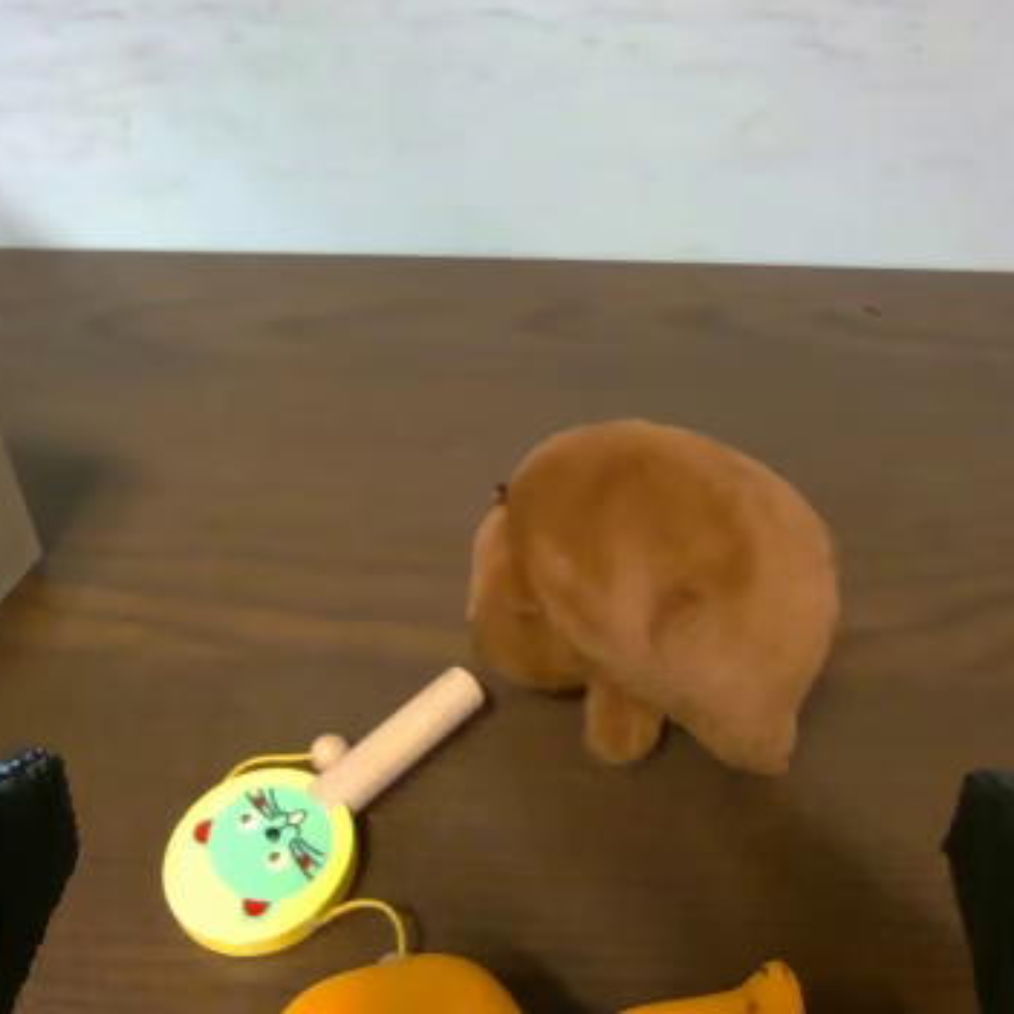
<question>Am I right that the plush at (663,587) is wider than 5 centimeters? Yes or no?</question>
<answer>yes</answer>
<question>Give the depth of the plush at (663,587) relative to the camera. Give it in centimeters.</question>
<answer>24.5 centimeters</answer>
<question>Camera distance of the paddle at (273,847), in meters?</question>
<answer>0.242 meters</answer>
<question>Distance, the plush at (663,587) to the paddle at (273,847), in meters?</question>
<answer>0.122 meters</answer>
